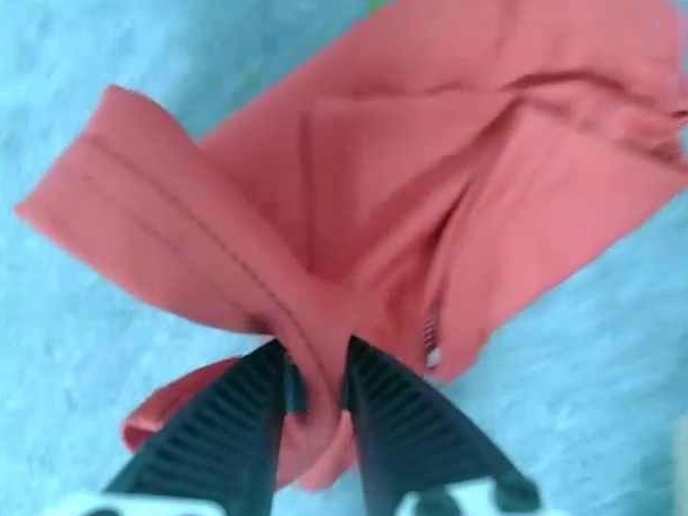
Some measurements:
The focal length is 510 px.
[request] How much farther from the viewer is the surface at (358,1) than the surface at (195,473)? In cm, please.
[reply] ~11.5 centimetres.
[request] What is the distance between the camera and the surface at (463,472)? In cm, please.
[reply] ~8.2 centimetres.
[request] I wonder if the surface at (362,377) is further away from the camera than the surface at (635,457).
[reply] No.
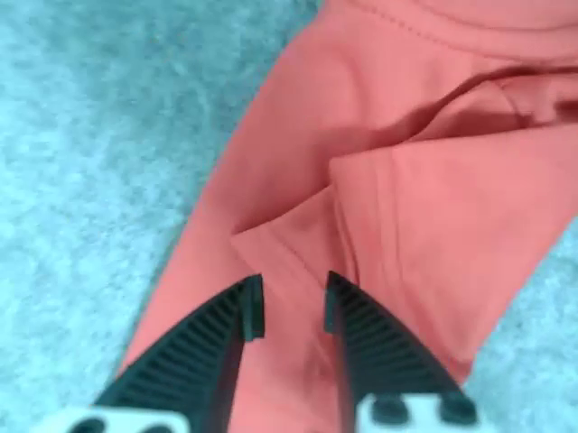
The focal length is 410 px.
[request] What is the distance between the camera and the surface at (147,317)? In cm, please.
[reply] ~18.0 centimetres.
